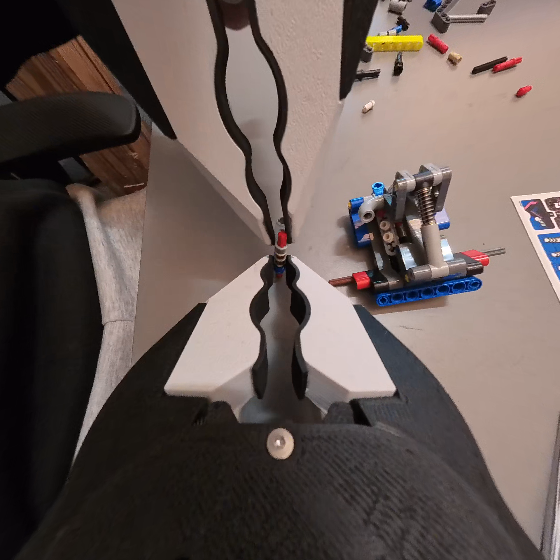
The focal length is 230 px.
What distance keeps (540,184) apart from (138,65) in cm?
25.3

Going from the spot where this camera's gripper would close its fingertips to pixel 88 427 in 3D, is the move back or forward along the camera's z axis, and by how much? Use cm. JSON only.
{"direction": "forward", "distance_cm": 1.9}

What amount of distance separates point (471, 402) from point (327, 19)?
0.599ft

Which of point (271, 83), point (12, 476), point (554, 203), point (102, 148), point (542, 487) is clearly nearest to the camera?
point (542, 487)

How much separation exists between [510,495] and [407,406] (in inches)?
4.94

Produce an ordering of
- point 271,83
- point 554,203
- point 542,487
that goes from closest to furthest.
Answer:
point 542,487 → point 554,203 → point 271,83

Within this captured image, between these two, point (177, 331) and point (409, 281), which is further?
point (409, 281)

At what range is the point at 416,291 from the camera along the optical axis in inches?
5.31

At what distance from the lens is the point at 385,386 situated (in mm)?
65

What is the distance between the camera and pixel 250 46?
9.61 inches

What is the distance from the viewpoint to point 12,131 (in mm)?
273

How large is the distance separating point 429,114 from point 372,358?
23.0 centimetres

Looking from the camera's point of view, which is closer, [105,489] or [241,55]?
[105,489]

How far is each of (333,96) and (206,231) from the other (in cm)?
12.6

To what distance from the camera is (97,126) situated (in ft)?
0.897

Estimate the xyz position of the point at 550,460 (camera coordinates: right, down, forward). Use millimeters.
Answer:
(138, 93, 120)

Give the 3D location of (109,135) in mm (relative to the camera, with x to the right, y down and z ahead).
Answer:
(-198, -167, 272)

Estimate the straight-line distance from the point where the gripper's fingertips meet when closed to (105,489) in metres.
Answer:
0.126

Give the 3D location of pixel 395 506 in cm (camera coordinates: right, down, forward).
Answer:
(2.0, 4.0, 4.1)

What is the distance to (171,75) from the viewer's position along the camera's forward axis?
74mm

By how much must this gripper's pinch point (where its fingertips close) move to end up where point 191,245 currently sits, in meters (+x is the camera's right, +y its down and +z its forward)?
(-0.066, -0.012, 0.023)

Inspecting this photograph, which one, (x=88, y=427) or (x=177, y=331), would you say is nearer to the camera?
(x=177, y=331)

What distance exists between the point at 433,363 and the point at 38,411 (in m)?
0.259

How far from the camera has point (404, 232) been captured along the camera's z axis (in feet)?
0.462

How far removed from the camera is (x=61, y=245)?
21.0 cm

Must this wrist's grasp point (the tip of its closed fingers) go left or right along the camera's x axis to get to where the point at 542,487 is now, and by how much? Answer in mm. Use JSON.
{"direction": "right", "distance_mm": 131}

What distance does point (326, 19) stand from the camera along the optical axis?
0.222 ft
